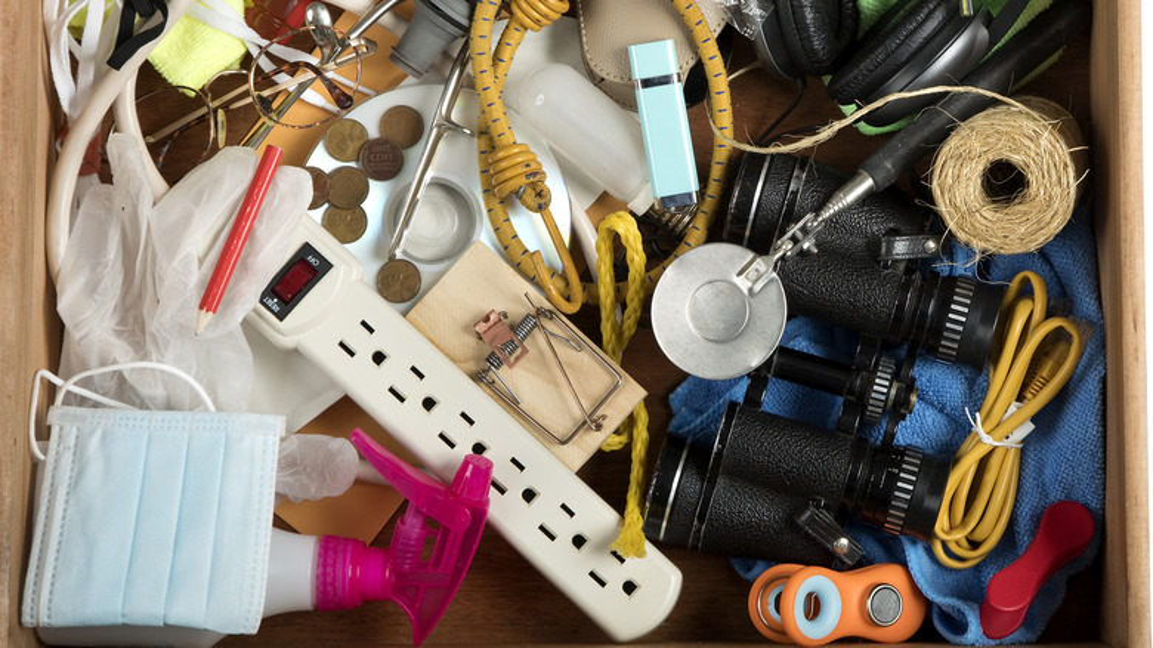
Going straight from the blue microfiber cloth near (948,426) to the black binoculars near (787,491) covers 8 cm.
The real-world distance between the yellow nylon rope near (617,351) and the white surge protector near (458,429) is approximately 8 cm.
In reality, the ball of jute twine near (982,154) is 7 cm wide.
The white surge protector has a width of 4 cm.
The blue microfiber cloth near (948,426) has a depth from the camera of 73 cm.
